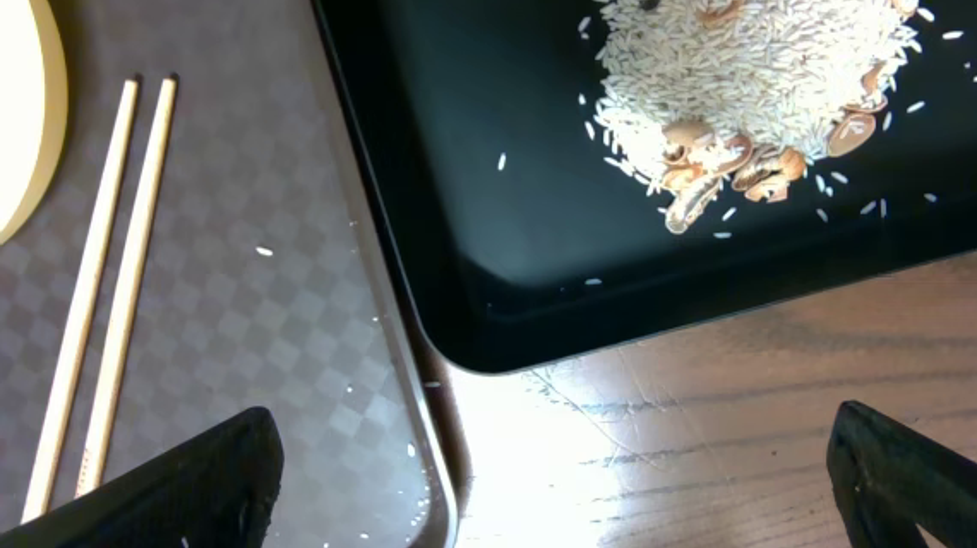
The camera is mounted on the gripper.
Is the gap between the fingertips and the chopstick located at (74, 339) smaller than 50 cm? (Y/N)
Y
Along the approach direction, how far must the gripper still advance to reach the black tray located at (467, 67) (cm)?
15.8
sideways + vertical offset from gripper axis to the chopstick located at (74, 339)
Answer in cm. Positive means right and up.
(-21.1, -6.7)
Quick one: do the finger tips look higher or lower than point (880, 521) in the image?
higher
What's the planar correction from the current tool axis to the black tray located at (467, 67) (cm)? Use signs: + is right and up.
(-3.1, 4.6)
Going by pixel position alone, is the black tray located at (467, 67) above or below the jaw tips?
above
